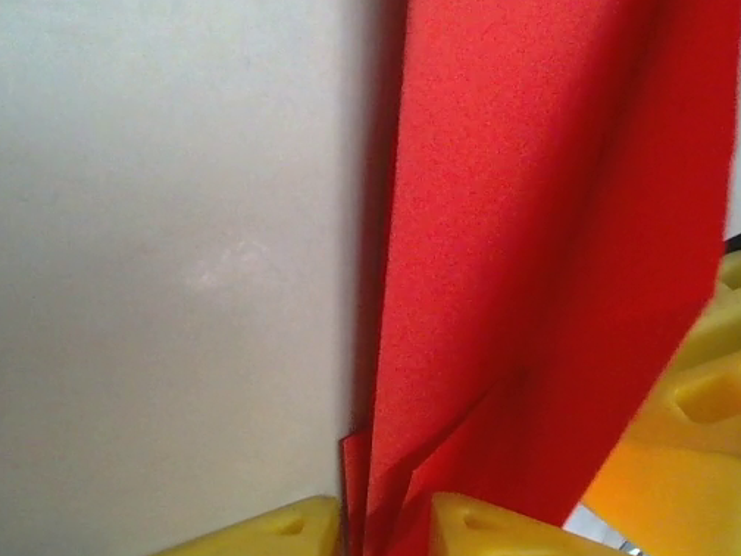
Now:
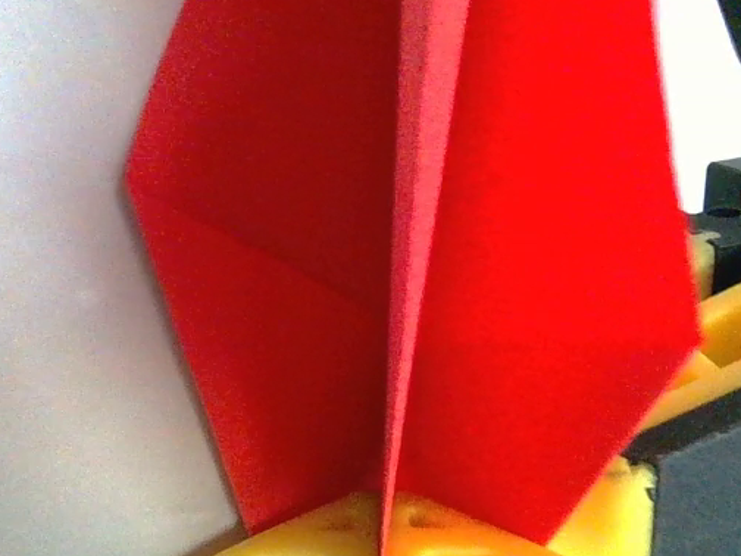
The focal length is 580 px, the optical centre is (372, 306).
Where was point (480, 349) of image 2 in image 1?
moved
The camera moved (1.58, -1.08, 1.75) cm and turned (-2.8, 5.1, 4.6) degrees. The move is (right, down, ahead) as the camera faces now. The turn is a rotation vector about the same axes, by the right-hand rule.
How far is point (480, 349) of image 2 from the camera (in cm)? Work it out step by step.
Same point in image 1: it moved, so can't triangulate
Estimated depth ≈ 6.8 cm
